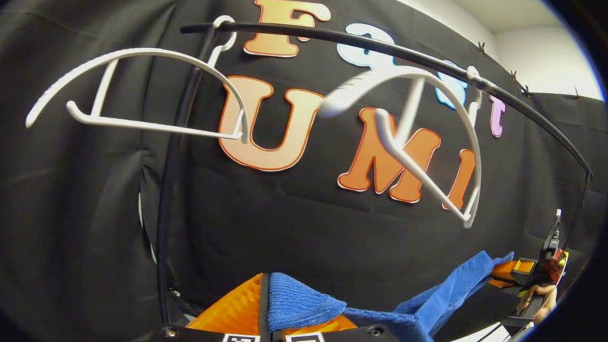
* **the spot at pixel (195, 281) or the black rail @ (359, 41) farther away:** The spot at pixel (195, 281).
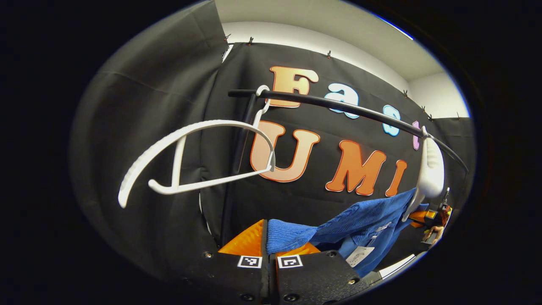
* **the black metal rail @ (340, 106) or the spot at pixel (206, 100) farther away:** The spot at pixel (206, 100).
